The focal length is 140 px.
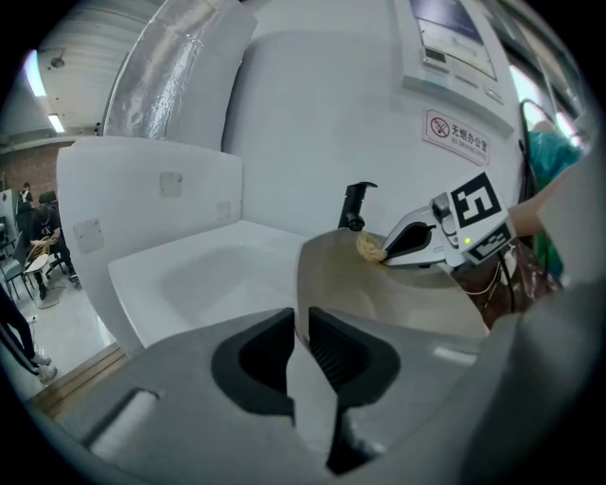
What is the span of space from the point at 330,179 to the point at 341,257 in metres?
0.26

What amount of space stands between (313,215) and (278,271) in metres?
0.22

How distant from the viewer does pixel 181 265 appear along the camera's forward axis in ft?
0.69

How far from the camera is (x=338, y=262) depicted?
231mm

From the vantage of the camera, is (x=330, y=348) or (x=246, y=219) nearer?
(x=330, y=348)

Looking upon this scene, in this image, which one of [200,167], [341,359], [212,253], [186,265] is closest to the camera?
[341,359]

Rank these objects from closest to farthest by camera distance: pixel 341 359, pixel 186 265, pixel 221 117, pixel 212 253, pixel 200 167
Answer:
pixel 341 359 < pixel 186 265 < pixel 212 253 < pixel 200 167 < pixel 221 117

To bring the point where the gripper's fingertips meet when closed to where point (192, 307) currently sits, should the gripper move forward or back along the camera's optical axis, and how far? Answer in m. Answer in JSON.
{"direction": "forward", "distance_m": 0.047}

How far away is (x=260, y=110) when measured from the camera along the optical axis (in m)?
0.39

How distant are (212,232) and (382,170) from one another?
50.5cm

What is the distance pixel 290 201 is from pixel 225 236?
222 millimetres

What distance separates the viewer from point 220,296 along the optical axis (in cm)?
20.2

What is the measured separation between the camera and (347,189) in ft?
0.98

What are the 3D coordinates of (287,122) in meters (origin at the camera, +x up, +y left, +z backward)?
(0.376, 0.048, -0.381)

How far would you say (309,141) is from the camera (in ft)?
1.25

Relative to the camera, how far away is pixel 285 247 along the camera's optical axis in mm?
369

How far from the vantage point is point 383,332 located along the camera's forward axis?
6.2 centimetres

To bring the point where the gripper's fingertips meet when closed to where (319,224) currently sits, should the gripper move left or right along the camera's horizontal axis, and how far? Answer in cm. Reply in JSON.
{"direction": "right", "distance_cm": 4.5}

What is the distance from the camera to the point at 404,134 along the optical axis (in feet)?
0.97

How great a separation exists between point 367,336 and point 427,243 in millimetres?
181

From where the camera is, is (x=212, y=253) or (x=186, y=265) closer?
(x=186, y=265)

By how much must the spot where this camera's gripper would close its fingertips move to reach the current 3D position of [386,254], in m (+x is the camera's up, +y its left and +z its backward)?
(0.030, -0.132, -0.107)

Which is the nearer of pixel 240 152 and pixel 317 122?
pixel 317 122

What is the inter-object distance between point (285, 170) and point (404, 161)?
1.163 ft

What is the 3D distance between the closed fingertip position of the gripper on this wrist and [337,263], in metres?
0.13

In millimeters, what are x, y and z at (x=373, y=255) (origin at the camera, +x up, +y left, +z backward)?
(-25, -117, -220)

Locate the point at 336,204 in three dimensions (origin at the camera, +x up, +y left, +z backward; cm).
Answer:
(10.6, -10.0, -40.8)
